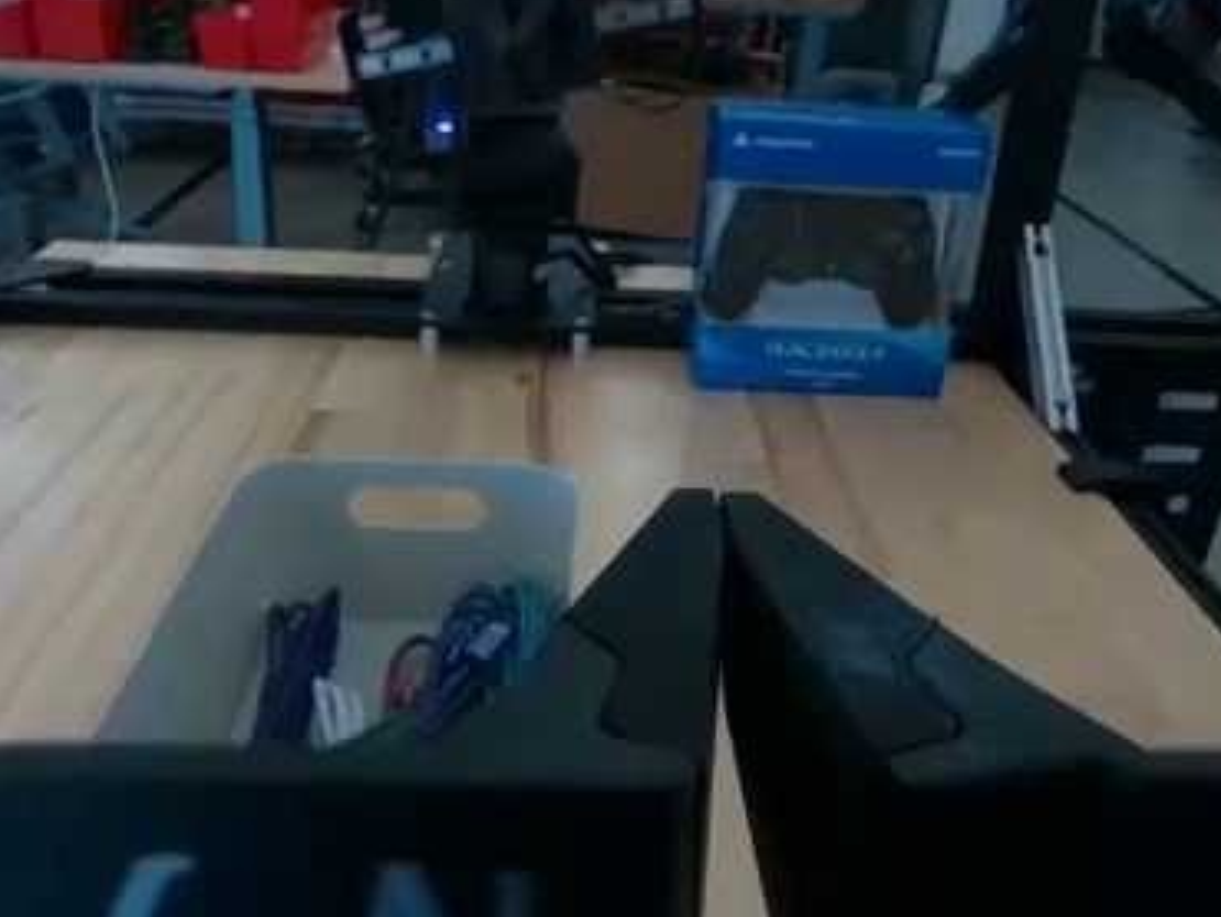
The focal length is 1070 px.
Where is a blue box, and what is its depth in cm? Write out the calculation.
Position in the image: (843, 189)
Edges: (834, 390), (849, 107)
Span in pixels = √((849 - 834)² + (390 - 107)²) = 283 px
Real span ≈ 19.2 cm
Depth = focal length · real span / span in pixels = 1070 · 19.2 / 283 = 72.6 cm
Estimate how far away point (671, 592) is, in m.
0.081
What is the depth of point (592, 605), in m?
0.078
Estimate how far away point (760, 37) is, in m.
2.694
